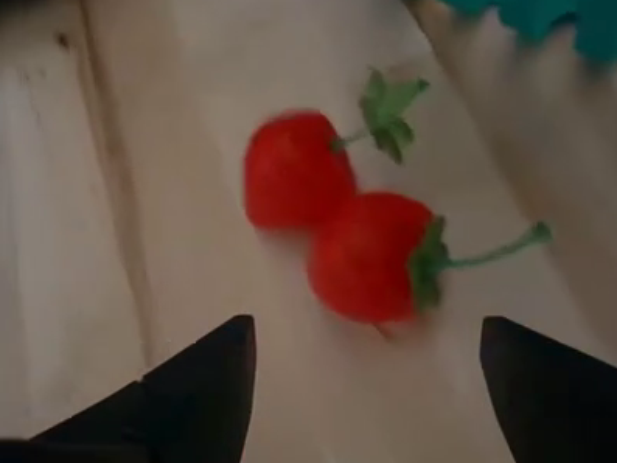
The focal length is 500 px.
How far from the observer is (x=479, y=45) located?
191 millimetres

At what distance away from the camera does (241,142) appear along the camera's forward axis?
0.665ft

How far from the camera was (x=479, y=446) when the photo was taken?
0.449ft

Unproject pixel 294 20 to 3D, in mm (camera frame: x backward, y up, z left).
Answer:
(-222, 91, 6)

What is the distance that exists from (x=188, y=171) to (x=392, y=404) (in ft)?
0.39

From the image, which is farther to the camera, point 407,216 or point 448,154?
point 448,154

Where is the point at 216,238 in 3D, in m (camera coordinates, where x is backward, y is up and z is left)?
(-0.188, -0.003, 0.034)

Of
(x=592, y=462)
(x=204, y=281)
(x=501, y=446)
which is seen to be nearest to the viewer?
(x=592, y=462)

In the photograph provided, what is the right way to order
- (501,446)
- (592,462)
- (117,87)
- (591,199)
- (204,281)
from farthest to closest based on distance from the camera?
(117,87) > (204,281) > (591,199) > (501,446) > (592,462)

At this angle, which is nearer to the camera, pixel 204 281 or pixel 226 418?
pixel 226 418

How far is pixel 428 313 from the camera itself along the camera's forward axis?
0.16m

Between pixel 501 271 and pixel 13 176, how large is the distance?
0.21 m

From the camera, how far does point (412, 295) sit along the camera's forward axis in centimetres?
14.2

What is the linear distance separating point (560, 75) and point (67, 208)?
199mm

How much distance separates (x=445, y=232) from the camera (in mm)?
165

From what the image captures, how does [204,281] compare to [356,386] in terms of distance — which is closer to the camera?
[356,386]

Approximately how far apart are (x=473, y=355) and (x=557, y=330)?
0.083 feet

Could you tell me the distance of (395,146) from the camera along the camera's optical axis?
0.15 metres

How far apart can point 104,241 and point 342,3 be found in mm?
140

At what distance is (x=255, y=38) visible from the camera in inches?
8.80

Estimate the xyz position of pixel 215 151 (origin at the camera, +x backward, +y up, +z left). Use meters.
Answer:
(-0.204, 0.032, 0.037)

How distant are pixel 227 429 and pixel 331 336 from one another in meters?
0.08

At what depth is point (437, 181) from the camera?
17.3cm
